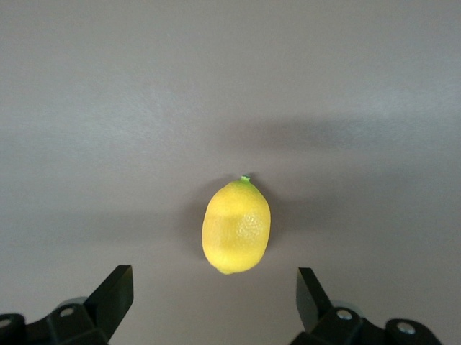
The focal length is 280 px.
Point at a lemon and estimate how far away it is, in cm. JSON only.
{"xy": [235, 229], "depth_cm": 24.1}
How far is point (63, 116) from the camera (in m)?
0.275
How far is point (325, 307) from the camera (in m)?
0.114
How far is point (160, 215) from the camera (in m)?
0.294
